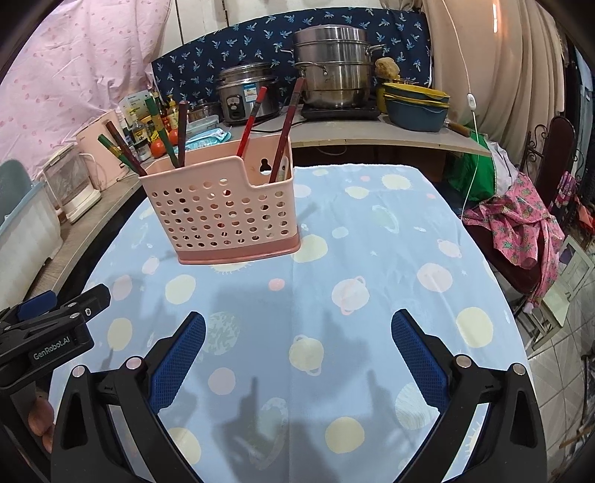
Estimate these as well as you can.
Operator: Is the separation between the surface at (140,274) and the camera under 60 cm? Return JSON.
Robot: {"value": true}
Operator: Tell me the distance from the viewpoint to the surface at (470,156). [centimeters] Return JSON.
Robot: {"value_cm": 62.5}
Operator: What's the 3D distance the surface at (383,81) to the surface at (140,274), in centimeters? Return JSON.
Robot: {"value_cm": 101.4}
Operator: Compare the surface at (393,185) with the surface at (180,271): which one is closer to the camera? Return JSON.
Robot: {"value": "surface at (180,271)"}
